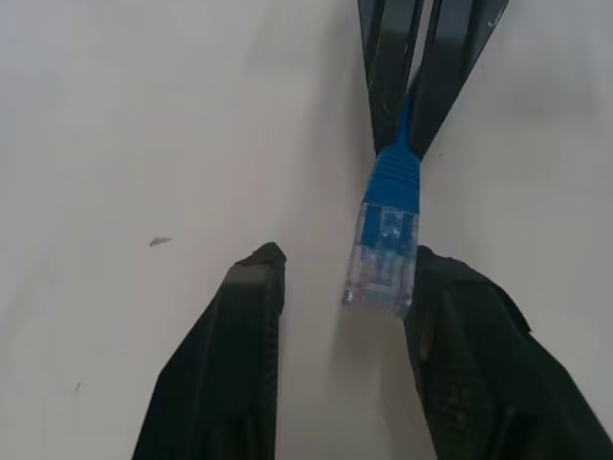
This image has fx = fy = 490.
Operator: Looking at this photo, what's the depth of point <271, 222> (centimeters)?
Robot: 14.4
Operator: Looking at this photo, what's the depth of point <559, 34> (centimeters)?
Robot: 16.3
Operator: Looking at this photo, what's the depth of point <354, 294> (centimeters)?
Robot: 8.1
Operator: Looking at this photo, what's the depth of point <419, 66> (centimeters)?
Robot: 11.9
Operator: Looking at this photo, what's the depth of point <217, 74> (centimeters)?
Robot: 18.3
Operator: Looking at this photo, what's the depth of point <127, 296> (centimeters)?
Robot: 13.9
